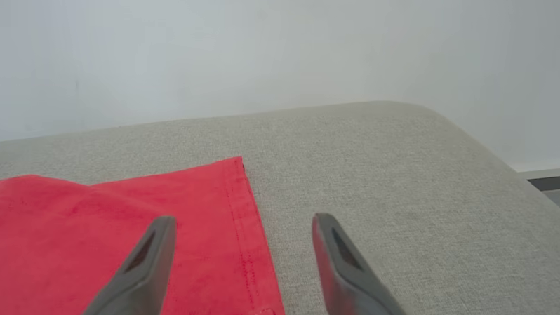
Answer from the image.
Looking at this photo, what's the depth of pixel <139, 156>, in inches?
It's 12.3 inches away.

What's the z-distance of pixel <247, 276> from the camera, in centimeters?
19.1 centimeters.

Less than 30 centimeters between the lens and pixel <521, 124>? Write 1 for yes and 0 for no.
0

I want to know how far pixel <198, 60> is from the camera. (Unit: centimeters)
Estimated at 56.3 centimeters.

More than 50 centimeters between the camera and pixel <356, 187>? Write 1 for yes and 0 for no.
0

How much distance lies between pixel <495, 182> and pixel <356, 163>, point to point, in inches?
About 4.4 inches.

